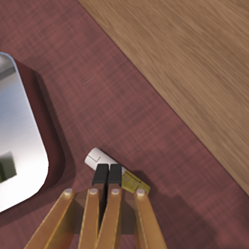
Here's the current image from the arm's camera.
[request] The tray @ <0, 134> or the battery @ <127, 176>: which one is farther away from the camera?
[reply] The tray
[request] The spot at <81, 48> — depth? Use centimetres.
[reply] 20.3 centimetres
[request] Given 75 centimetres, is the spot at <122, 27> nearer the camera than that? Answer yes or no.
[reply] No
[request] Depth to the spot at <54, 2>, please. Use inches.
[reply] 8.6 inches
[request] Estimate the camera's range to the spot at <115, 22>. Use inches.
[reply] 38.7 inches
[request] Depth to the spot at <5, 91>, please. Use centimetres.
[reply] 21.0 centimetres
